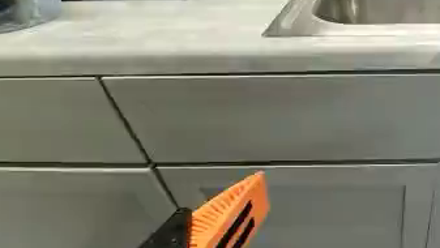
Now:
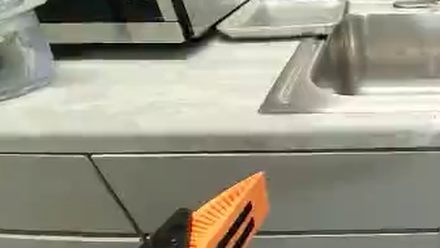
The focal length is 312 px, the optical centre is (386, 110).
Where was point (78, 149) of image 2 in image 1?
[88, 71]
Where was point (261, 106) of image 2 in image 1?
[265, 31]
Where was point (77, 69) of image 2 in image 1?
[83, 6]
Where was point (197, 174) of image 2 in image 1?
[205, 97]
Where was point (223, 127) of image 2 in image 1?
[230, 47]
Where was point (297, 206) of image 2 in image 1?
[301, 133]
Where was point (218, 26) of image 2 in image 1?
out of view
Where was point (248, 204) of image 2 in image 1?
on the gripper
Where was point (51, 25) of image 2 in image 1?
out of view
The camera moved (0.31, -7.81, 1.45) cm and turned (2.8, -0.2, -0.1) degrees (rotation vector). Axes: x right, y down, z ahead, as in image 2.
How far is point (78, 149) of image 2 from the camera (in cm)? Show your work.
Match in image 1: (88, 71)
Lens distortion: too large to triangulate
Depth ≈ 37.3 cm
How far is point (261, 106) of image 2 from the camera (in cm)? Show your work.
Match in image 1: (265, 31)
Lens distortion: small
Without the rotation = (265, 31) rotated by (-2.8, 0.2, 0.1) degrees = (268, 47)
Parallax in y = 47 − 106 = -59 px
Pixels from centre = 47 − 110 = -63 px
Depth = (focal length × move down − pixels from centre × move ahead) ÷ parallax = (312 × (-7.81) − (-63) × 1.45) ÷ (-59) = (-2436.72 − (-91.35)) ÷ (-59) = -2345.37 ÷ (-59) = 39.8 cm
